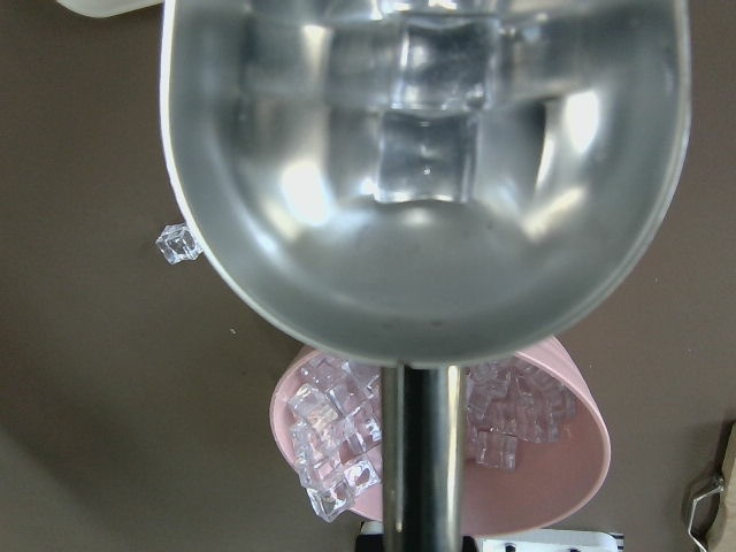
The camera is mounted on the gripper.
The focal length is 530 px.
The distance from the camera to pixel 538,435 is 35.9cm.
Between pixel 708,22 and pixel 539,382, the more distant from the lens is pixel 539,382.
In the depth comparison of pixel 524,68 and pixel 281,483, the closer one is pixel 524,68.
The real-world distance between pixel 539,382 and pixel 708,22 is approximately 21.2cm.
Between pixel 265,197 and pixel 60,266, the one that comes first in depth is pixel 265,197.
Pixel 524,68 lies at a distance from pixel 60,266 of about 40.9cm.
